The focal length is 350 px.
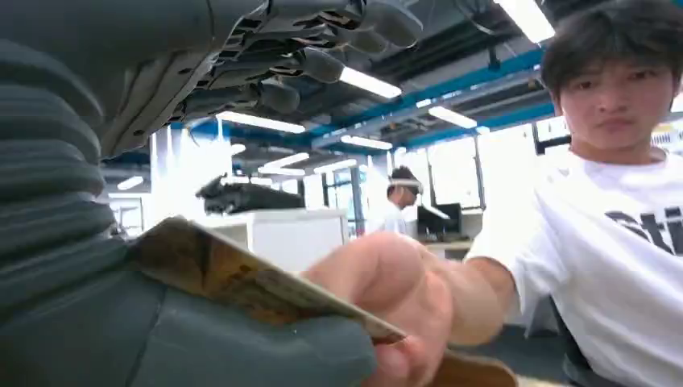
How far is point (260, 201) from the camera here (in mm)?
622

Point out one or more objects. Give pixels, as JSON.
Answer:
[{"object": "card", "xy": [242, 279]}]
